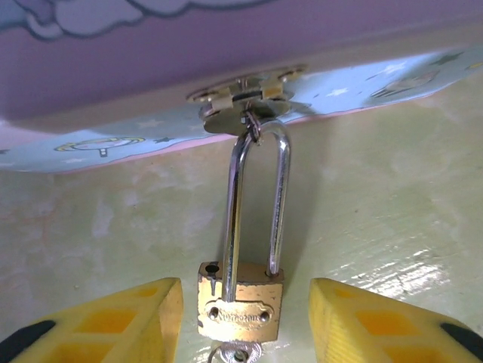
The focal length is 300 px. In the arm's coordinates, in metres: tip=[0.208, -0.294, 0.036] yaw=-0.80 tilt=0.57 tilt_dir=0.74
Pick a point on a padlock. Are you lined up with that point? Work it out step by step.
Padlock: pixel (240, 308)
Spot straight below the gripper: (244, 267)
Gap right in the picture ≈ -0.001 m
Gap up in the picture ≈ -0.014 m
Picture right, in the arm's axes = (cos(yaw), sin(yaw)) = (cos(-0.80), sin(-0.80)) = (0.697, -0.717)
Picture up, in the arm's axes = (-sin(yaw), cos(yaw)) = (0.717, 0.697)
Move = gap right · picture right + gap up · picture up = -0.001 · (0.697, -0.717) + (-0.014) · (0.717, 0.697) = (-0.011, -0.009) m
Target = tip + move = (0.208, -0.294) + (-0.011, -0.009) = (0.197, -0.303) m
Length of the move = √((-0.011)² + (-0.009)²) = 0.014 m
Lined up (within 0.02 m)? 0.014 < 0.02, so yes
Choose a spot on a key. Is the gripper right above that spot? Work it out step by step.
Key: pixel (235, 352)
Spot straight below the gripper: (244, 267)
Gap right in the picture ≈ -0.003 m
Gap up in the picture ≈ -0.036 m
Picture right, in the arm's axes = (cos(yaw), sin(yaw)) = (cos(-0.80), sin(-0.80)) = (0.697, -0.717)
Picture up, in the arm's axes = (-sin(yaw), cos(yaw)) = (0.717, 0.697)
Move = gap right · picture right + gap up · picture up = -0.003 · (0.697, -0.717) + (-0.036) · (0.717, 0.697) = (-0.028, -0.023) m
Target = tip + move = (0.208, -0.294) + (-0.028, -0.023) = (0.180, -0.317) m
Length of the move = √((-0.028)² + (-0.023)²) = 0.036 m
Lined up (within 0.02 m)? 0.036 ≥ 0.02, so no
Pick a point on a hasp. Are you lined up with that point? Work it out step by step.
Hasp: pixel (242, 92)
Spot straight below the gripper: (244, 267)
Gap right in the picture ≈ -0.001 m
Gap up in the picture ≈ 0.047 m
Picture right, in the arm's axes = (cos(yaw), sin(yaw)) = (cos(-0.80), sin(-0.80)) = (0.697, -0.717)
Picture up, in the arm's axes = (-sin(yaw), cos(yaw)) = (0.717, 0.697)
Move = gap right · picture right + gap up · picture up = -0.001 · (0.697, -0.717) + 0.047 · (0.717, 0.697) = (0.033, 0.033) m
Target = tip + move = (0.208, -0.294) + (0.033, 0.033) = (0.241, -0.261) m
Length of the move = √(0.033² + 0.033²) = 0.047 m
Lined up (within 0.02 m)? 0.047 ≥ 0.02, so no
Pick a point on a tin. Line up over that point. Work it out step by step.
Tin: pixel (189, 54)
Spot straight below the gripper: (244, 267)
Gap right in the picture ≈ -0.011 m
Gap up in the picture ≈ 0.049 m
Picture right, in the arm's axes = (cos(yaw), sin(yaw)) = (cos(-0.80), sin(-0.80)) = (0.697, -0.717)
Picture up, in the arm's axes = (-sin(yaw), cos(yaw)) = (0.717, 0.697)
Move = gap right · picture right + gap up · picture up = -0.011 · (0.697, -0.717) + 0.049 · (0.717, 0.697) = (0.027, 0.042) m
Target = tip + move = (0.208, -0.294) + (0.027, 0.042) = (0.235, -0.252) m
Length of the move = √(0.027² + 0.042²) = 0.050 m
Lined up already (within 0.02 m)? 0.050 ≥ 0.02, so no
